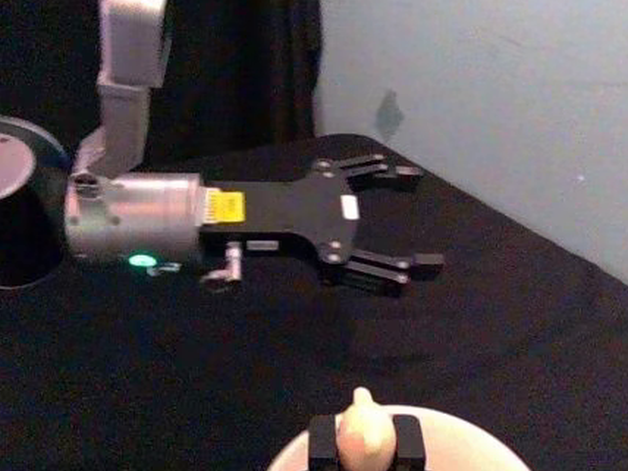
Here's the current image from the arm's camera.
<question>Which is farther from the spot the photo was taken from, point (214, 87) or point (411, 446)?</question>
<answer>point (214, 87)</answer>
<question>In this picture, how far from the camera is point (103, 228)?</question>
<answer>13.1 inches</answer>
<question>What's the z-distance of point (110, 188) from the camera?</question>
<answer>13.2 inches</answer>
